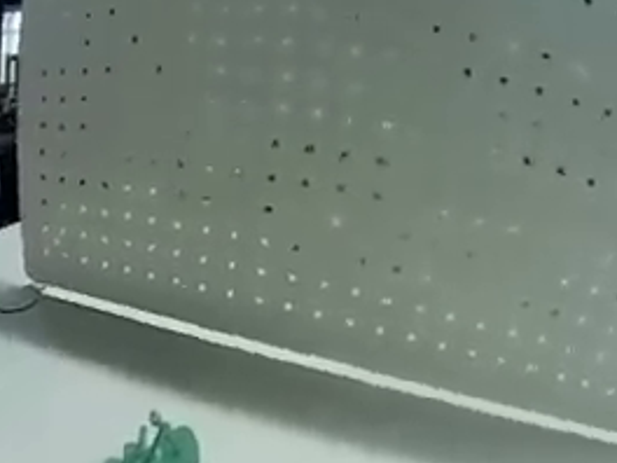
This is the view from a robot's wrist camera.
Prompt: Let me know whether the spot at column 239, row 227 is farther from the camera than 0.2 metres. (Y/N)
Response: Y

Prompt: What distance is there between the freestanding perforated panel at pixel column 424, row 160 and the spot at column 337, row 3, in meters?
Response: roughly 0.13 metres

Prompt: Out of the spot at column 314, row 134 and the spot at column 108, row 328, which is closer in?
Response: the spot at column 314, row 134

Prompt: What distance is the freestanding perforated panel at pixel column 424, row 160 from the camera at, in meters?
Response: roughly 0.34 metres

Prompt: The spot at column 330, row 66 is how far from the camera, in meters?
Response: roughly 0.34 metres

